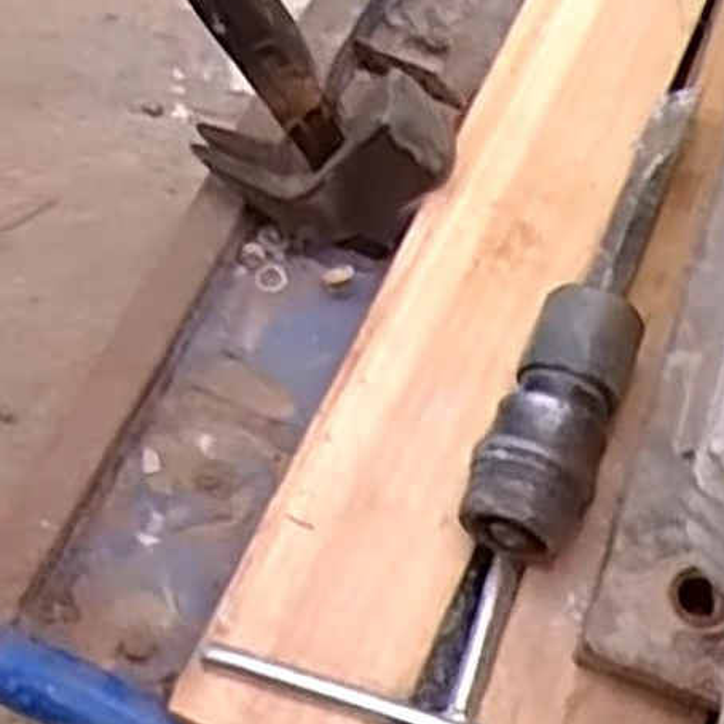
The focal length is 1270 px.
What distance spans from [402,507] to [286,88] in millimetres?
177

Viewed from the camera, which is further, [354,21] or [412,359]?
[354,21]

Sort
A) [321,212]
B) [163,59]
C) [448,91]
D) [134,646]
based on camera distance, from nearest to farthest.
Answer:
[134,646] → [321,212] → [448,91] → [163,59]

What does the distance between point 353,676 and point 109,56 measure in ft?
2.09

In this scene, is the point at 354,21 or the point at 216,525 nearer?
the point at 216,525

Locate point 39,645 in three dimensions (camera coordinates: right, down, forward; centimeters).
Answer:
(-12.3, 10.8, 49.1)

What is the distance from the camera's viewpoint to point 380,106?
1.720 feet

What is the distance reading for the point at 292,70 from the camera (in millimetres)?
510

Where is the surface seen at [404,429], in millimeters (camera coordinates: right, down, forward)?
(17, 27, 501)

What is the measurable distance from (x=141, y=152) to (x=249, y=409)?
1.392 feet

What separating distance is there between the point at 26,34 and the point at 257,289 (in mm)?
470

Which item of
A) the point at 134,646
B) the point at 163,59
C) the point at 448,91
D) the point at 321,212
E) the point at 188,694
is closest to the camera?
the point at 188,694

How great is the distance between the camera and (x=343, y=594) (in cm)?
47.1

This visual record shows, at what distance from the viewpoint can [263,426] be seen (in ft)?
1.81

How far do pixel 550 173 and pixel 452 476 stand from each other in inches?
5.79

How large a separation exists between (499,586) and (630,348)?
10.4cm

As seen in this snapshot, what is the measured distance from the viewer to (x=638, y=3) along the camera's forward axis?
23.14 inches

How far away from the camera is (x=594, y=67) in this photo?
0.58 meters

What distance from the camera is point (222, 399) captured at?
1.836 feet

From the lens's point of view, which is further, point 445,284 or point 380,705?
point 445,284

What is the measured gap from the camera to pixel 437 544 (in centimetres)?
47.8

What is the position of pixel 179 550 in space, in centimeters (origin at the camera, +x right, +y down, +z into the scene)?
(-7.5, 7.8, 52.8)

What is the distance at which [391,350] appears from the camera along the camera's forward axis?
51.1cm
